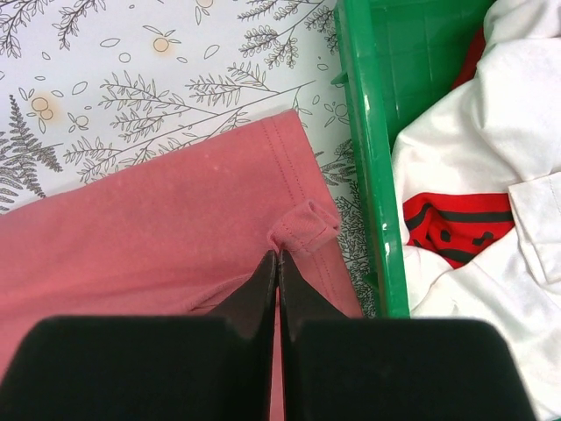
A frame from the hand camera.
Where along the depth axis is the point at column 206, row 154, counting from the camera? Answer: 201 millimeters
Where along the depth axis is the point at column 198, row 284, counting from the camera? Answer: 201 millimeters
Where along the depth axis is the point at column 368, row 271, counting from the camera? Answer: 237 millimeters
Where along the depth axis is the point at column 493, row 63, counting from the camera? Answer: 174 millimeters
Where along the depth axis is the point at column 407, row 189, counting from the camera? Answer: 207 millimeters
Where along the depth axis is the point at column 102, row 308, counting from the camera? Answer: 197 millimeters
